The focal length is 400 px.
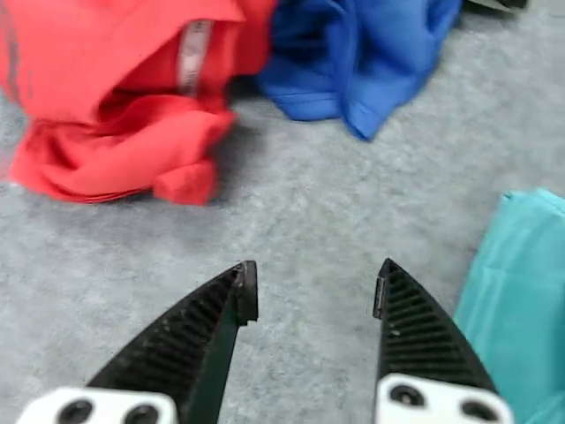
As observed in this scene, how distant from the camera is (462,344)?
0.303 feet

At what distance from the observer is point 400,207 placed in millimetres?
245

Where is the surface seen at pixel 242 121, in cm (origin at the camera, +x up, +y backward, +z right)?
(5.4, -25.2, -1.9)

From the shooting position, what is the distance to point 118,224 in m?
0.23

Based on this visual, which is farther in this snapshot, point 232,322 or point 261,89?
point 261,89

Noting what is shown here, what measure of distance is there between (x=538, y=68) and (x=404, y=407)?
0.892 ft

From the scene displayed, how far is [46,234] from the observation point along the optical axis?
231 mm

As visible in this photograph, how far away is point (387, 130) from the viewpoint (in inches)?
9.99

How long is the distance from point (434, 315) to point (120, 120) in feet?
0.54

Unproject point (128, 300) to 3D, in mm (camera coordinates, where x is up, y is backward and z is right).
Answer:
(-52, -226, -80)

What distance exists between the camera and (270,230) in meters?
0.24

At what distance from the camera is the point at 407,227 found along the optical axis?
0.24 m

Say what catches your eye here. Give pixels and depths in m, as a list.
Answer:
- red shirt [107, 106]: 0.193 m

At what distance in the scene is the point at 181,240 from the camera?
23.3cm

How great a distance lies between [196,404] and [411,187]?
0.660 ft

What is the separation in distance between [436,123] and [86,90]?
200 millimetres

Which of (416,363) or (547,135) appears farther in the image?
(547,135)

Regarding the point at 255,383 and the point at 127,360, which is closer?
the point at 127,360
